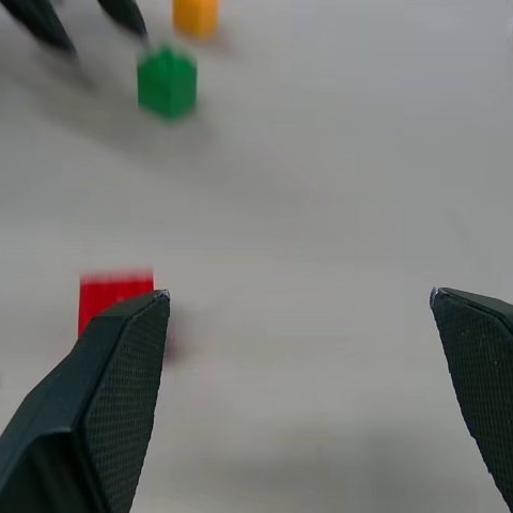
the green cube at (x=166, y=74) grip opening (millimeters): 40
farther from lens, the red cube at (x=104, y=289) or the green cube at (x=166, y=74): green cube
